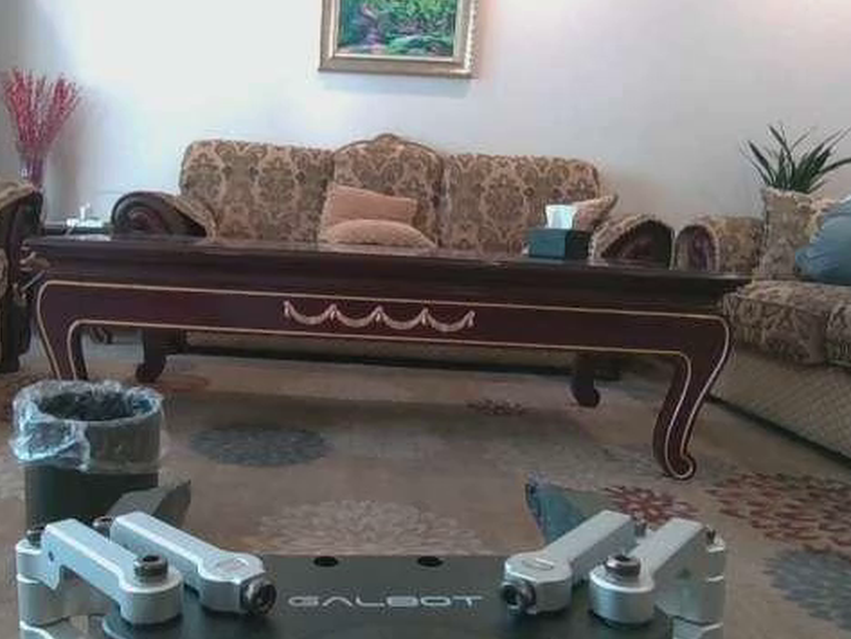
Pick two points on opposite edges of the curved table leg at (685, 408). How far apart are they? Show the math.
Actual size ≈ 39.3 cm
Endpoints: (667, 474), (711, 320)
Size in the image = sqrt((711 - 667)^2 + (474 - 320)^2) = 160 px
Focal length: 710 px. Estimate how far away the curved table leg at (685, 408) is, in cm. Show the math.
Distance from the camera = focal length * actual size / size in the image = 710 * 39.3 / 160 = 174.4 cm
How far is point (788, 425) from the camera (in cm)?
207.9
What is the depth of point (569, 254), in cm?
198.0
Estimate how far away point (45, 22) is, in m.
3.72
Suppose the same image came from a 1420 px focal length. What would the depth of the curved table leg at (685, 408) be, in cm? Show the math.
Distance from the camera = focal length * actual size / size in the image = 1420 * 39.3 / 160 = 348.8 cm
